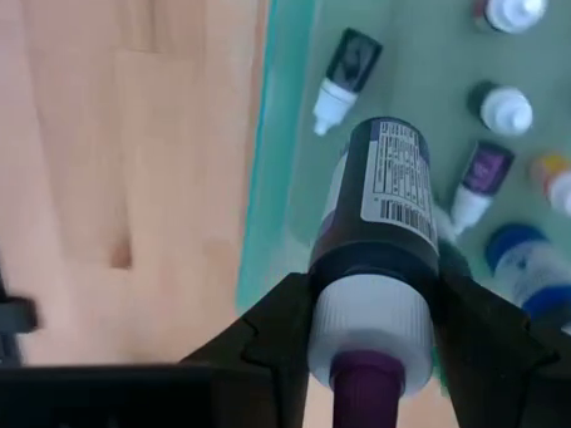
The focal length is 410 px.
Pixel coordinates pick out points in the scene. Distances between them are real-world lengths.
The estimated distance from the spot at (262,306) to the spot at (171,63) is 6.1 inches.
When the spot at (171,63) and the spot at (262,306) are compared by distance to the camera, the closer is the spot at (262,306).
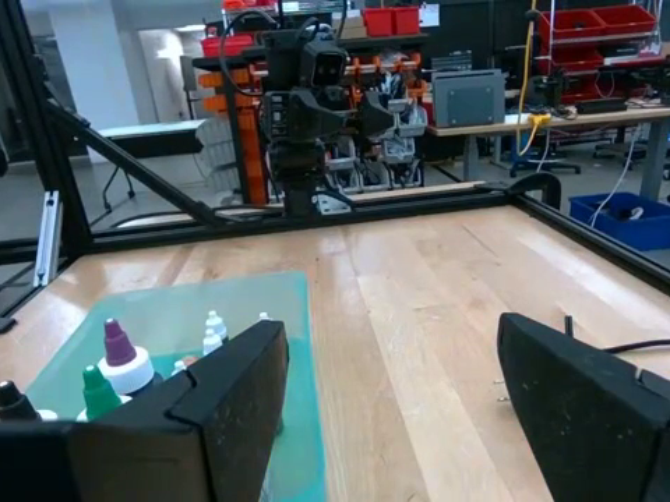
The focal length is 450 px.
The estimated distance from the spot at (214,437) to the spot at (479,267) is 20.2 inches.
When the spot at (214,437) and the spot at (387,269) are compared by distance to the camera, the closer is the spot at (214,437).
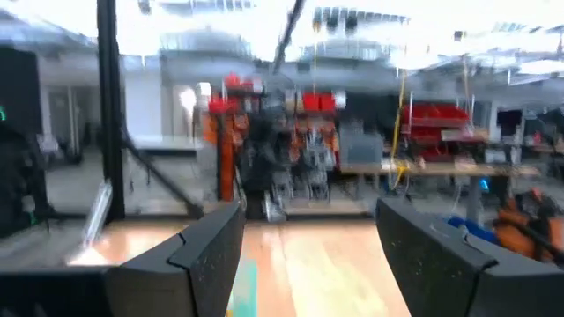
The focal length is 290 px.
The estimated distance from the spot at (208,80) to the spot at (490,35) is 150.3 inches.
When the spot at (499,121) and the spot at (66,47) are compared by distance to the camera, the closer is the spot at (66,47).
